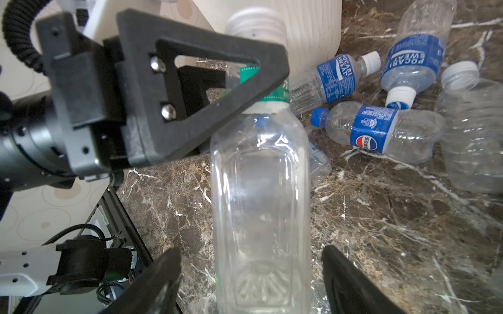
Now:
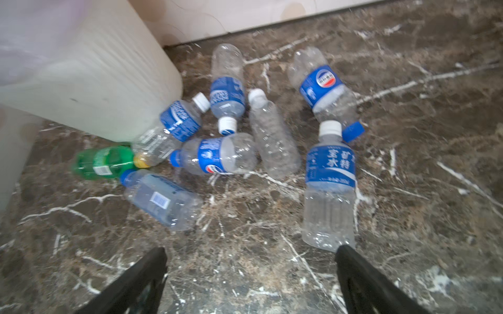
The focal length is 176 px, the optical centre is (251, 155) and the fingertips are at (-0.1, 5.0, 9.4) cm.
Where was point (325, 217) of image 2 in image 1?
out of view
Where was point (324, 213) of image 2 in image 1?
out of view
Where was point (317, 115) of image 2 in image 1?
out of view
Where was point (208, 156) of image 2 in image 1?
[370, 125]
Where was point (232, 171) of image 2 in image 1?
[386, 155]
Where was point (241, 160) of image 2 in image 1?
[417, 145]
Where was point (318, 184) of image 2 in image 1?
out of view
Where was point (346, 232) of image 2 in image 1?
out of view
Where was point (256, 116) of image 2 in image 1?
[459, 96]
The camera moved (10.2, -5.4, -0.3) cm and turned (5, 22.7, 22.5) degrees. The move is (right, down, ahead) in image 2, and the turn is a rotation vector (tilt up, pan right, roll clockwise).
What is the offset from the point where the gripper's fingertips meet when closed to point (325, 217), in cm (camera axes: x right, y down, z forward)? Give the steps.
In image 1: out of view, so can't triangulate
Estimated depth: about 21.2 cm
Right of the camera: about 8.9 cm
Down from the camera: about 7.0 cm
From the fingertips = (right, down, depth) - fingertips = (8.9, 7.0, 21.2) - (-0.1, 5.0, 9.4) = (9.0, 2.0, 11.8) cm
Between the fingers? no
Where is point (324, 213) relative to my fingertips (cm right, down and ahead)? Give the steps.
In image 1: out of view, so can't triangulate
Estimated depth: about 21.3 cm
Right of the camera: about 8.8 cm
Down from the camera: about 6.6 cm
From the fingertips = (right, down, depth) - fingertips = (8.8, 6.6, 21.3) - (-0.1, 5.0, 9.4) = (8.9, 1.6, 11.9) cm
Between the fingers? no
